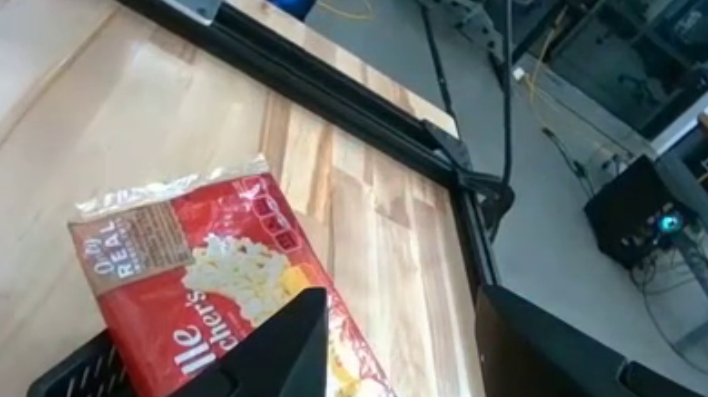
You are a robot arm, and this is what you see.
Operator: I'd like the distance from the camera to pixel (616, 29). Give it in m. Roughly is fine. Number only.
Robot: 4.3
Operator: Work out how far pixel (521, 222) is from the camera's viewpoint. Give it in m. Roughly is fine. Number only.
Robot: 3.0
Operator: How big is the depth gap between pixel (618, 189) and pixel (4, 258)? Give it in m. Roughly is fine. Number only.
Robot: 3.1
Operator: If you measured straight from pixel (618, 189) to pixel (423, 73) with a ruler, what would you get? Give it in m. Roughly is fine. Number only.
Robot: 1.3
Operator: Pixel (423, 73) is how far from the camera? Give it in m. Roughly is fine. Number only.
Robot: 3.6
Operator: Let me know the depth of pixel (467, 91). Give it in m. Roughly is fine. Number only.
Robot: 3.8
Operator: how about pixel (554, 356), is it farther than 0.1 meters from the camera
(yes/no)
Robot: no
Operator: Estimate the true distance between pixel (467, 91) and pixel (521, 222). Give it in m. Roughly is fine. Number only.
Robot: 1.1
